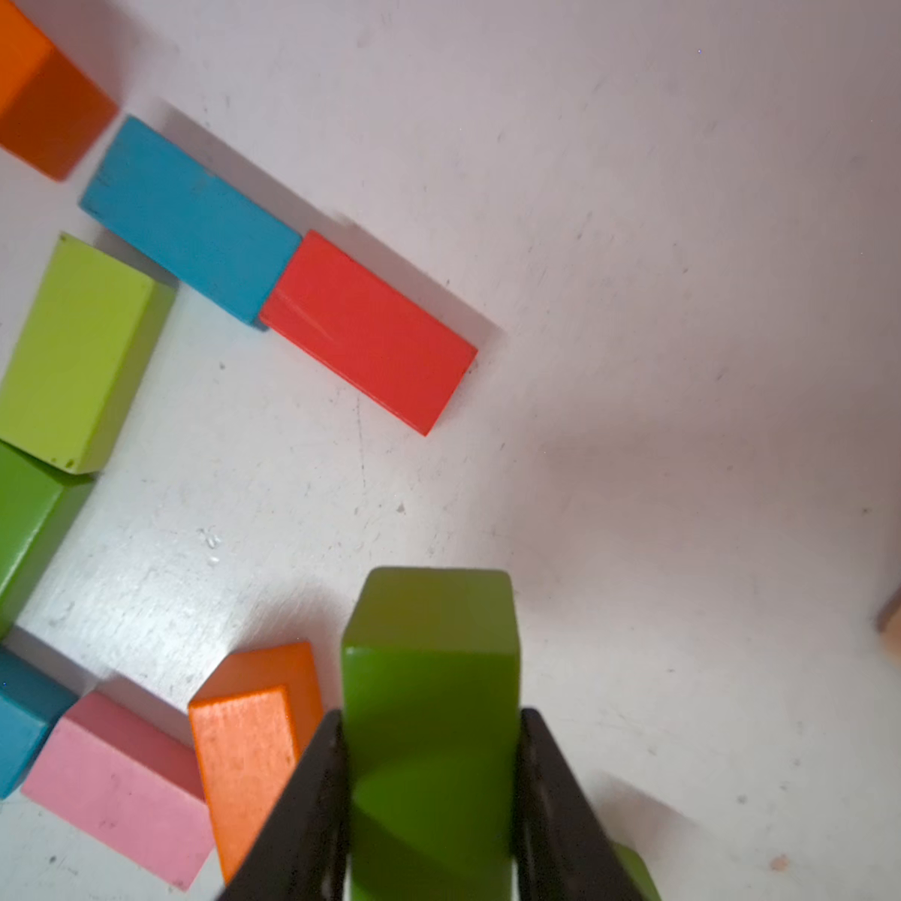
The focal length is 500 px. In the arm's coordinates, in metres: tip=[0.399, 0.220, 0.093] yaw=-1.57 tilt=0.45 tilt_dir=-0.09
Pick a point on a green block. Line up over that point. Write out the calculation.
Green block: pixel (430, 662)
Spot straight below the gripper: (444, 737)
Error right in the image: about -0.004 m
Error up in the image: about 0.019 m
Image right, in the arm's axes = (cos(yaw), sin(yaw)) = (cos(-1.57), sin(-1.57)) = (0.001, -1.000)
Image up, in the arm's axes = (-sin(yaw), cos(yaw)) = (1.000, 0.001)
Move = error right * image right + error up * image up = -0.004 * (0.001, -1.000) + 0.019 * (1.000, 0.001) = (0.019, 0.004) m
New position = tip + move = (0.399, 0.220) + (0.019, 0.004) = (0.418, 0.224) m
Length of the move = sqrt(0.019^2 + 0.004^2) = 0.019 m
Already lined up (within 0.02 m)? 0.019 < 0.02, so yes
